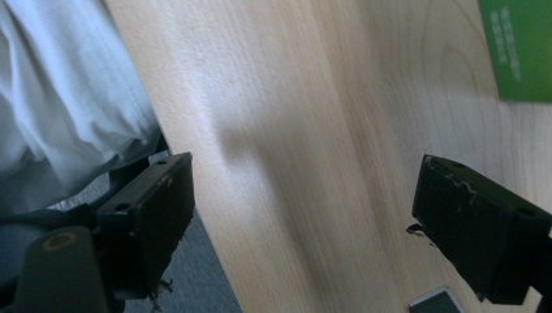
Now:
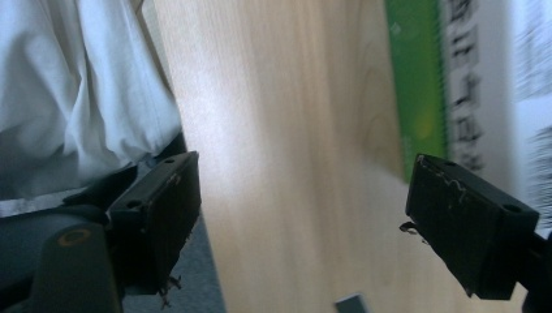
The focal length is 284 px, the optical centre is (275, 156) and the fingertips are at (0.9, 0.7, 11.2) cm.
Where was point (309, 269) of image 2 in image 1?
[361, 262]
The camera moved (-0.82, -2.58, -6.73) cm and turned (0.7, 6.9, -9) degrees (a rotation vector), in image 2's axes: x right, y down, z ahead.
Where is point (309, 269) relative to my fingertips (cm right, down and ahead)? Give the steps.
Same point in image 1: (361, 262)
Lens distortion: small
Without the rotation = (361, 262) rotated by (-0.7, -6.9, 9) degrees = (308, 273)
Disparity in y = 273 − 269 = 4 px, too small to triangulate
Depth by eye ≈ 21.0 cm
Right of the camera = (x − centre x) × depth ÷ focal length = (309 − 275) × 21.0 ÷ 284 = 2.5 cm
Down from the camera = (y − centre y) × depth ÷ focal length = (269 − 156) × 21.0 ÷ 284 = 8.4 cm
Offset = (right, down, depth) − fingertips = (2.5, 8.4, 21.0) − (0.9, 0.7, 11.2) = (1.6, 7.7, 9.8) cm
Would the fingertips close on that exact spot? no
